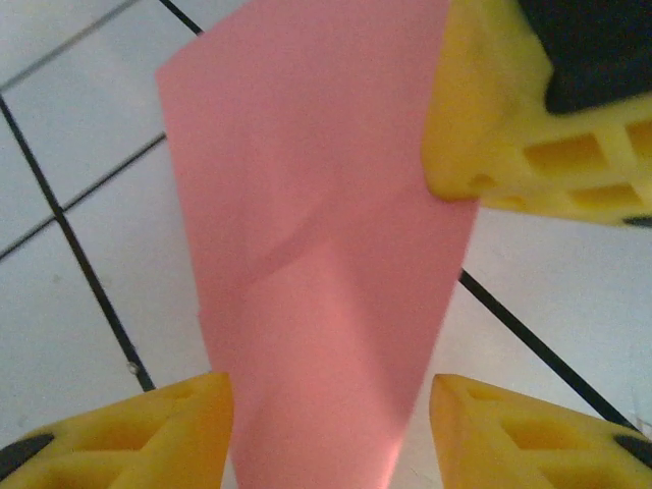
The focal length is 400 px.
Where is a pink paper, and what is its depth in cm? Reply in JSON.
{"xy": [327, 252], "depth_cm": 13.1}
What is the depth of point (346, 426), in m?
0.11
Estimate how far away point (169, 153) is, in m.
0.17
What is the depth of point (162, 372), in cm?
13.2
